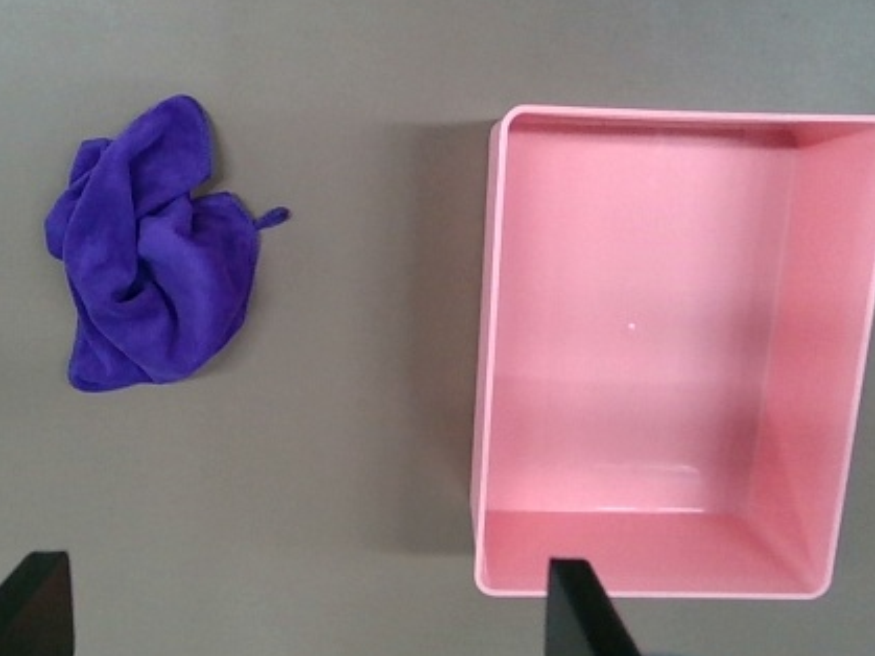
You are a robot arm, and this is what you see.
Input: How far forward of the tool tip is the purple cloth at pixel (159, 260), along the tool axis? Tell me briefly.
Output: Around 39.5cm forward.
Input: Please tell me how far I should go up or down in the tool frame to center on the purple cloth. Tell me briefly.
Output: 2.7cm up in the tool frame.
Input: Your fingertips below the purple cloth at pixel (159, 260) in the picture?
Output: Yes.
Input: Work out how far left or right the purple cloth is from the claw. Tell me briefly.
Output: That's 12.9cm to the left.
